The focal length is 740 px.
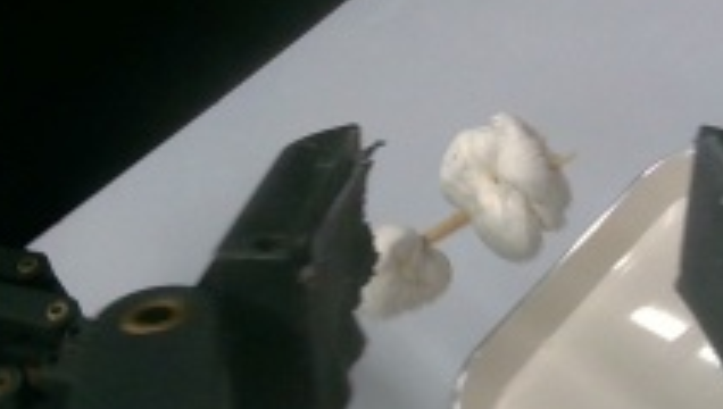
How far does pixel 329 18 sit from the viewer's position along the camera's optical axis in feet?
1.764

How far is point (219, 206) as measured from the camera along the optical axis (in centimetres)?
43.6

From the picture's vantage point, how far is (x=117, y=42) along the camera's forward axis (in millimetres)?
937

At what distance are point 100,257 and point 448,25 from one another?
25.0cm

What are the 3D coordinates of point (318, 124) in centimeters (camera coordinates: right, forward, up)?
(-2.4, 44.9, 4.9)

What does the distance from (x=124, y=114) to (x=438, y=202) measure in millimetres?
706

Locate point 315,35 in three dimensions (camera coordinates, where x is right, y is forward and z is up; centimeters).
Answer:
(-3.2, 53.1, 12.1)

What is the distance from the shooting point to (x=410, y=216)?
13.96 inches

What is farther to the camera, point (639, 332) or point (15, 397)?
point (639, 332)

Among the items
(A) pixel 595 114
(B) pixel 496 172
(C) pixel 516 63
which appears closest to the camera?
(B) pixel 496 172

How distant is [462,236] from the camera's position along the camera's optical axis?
0.330m

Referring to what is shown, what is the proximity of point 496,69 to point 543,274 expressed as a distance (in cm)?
16.7

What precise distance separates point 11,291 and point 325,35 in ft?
1.161

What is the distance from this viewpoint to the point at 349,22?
52.0 cm

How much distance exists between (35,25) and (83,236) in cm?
51.3

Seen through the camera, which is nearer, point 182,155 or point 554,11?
point 554,11

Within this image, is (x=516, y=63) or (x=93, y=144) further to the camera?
(x=93, y=144)

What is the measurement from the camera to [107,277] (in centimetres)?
43.9

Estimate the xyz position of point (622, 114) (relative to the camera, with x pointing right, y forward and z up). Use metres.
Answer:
(0.122, 0.333, 0.042)

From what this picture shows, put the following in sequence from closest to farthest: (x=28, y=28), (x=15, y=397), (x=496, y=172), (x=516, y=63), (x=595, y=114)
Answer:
1. (x=496, y=172)
2. (x=15, y=397)
3. (x=595, y=114)
4. (x=516, y=63)
5. (x=28, y=28)

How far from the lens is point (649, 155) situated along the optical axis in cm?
30.9

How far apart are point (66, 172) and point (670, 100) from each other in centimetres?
80.6

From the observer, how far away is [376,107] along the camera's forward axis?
43.1cm
